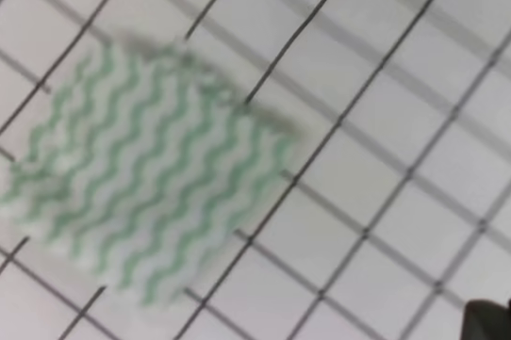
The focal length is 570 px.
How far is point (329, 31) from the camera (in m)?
0.333
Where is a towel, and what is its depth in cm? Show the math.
Pixel: (146, 178)
Edge pixels: (74, 260), (214, 72)
Span in the image = √((214 - 74)² + (260 - 72)²) = 234 px
Actual span ≈ 12.7 cm
Depth = focal length × actual span / span in the image = 570 × 12.7 / 234 = 30.9 cm
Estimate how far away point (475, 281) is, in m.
0.318
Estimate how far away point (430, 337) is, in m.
0.312
